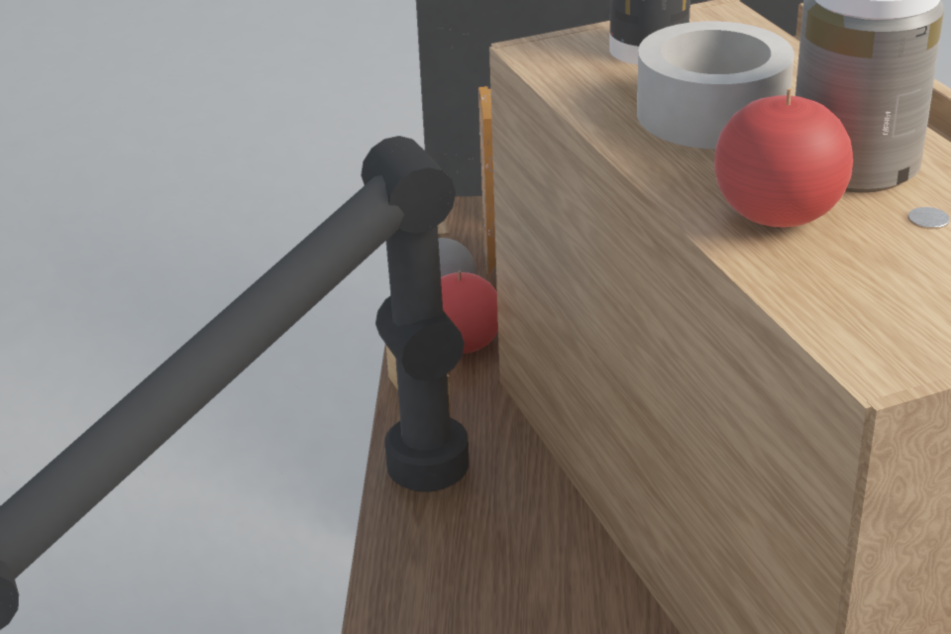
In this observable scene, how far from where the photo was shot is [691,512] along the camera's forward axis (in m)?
1.023

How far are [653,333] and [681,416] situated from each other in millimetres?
59

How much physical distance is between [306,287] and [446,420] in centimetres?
22.8

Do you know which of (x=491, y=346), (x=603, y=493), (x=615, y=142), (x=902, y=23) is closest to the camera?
(x=902, y=23)

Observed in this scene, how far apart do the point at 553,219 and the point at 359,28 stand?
3359 mm

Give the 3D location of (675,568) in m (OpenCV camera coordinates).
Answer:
(0.143, 0.179, 1.074)

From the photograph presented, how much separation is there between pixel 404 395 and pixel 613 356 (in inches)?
7.73

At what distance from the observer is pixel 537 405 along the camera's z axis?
1277mm

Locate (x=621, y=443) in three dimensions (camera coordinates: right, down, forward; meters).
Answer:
(0.108, 0.094, 1.115)

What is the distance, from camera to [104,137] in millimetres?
3849

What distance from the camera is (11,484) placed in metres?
2.700

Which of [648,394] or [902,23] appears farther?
[648,394]

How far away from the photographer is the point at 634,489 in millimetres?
1113

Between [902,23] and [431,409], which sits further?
[431,409]

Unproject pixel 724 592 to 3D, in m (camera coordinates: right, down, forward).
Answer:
(0.166, 0.184, 1.003)

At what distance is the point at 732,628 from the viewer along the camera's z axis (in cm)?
100.5

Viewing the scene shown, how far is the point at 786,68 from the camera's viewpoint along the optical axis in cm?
101.6

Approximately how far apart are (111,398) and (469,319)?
1.709 metres

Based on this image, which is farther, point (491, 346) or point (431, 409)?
point (491, 346)

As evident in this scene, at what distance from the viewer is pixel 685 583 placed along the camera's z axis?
1.064 m

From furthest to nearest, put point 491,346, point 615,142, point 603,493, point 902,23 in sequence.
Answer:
1. point 491,346
2. point 603,493
3. point 615,142
4. point 902,23

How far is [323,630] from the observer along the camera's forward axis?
7.786ft

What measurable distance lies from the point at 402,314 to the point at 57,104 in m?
3.108
